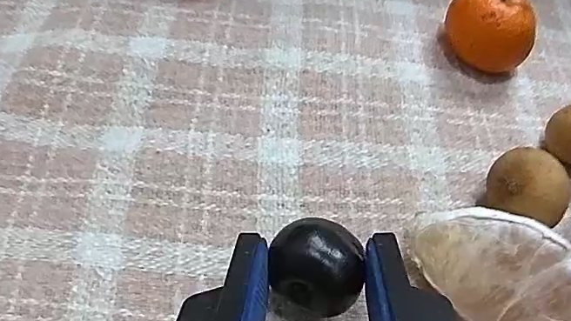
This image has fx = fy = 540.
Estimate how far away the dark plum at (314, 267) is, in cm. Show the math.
Physical span: about 2.2 cm
Endpoints: (296, 305), (337, 223)
Span in the image = sqrt((337 - 296)^2 + (305 - 223)^2) = 92 px
Distance from the camera = focal length * physical span / span in the image = 540 * 2.2 / 92 = 12.9 cm
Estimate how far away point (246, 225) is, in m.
0.146
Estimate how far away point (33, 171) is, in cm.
14.0
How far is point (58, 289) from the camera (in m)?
0.120
